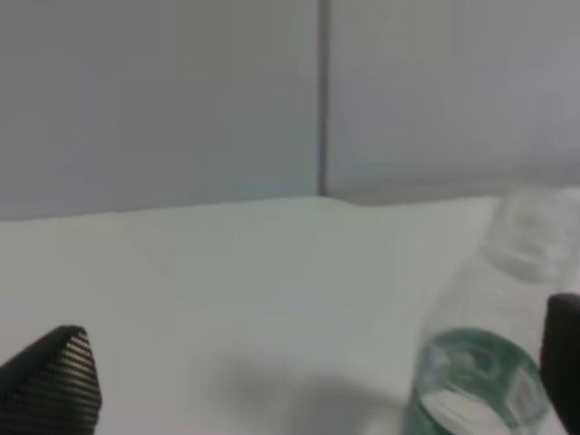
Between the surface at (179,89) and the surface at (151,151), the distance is 57 millimeters.
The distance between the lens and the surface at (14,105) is 394 millimeters.
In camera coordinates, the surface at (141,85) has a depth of 404 millimeters.
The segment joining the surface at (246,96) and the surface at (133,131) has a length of 90 millimeters.
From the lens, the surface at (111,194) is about 447 millimeters away.
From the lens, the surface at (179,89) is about 411 millimeters away.
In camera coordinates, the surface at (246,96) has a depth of 425 millimeters.
